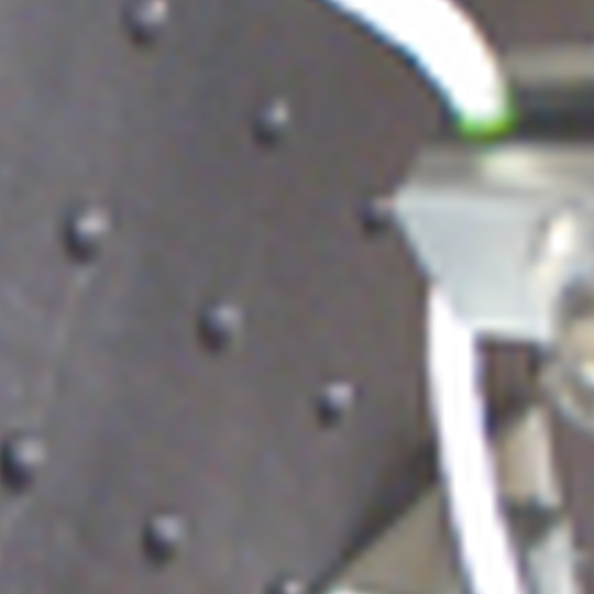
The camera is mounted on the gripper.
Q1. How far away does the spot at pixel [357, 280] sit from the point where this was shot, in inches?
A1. Estimated at 7.3 in.

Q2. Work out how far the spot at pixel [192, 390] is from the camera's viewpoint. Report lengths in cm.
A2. About 16.4 cm.

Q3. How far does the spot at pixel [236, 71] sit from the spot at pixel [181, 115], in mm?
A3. approx 11 mm

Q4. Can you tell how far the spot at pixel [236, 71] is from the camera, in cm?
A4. It's about 16.9 cm away.

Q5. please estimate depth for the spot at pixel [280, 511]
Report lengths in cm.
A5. About 17.6 cm from the camera.

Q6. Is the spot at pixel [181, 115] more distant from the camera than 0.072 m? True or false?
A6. True

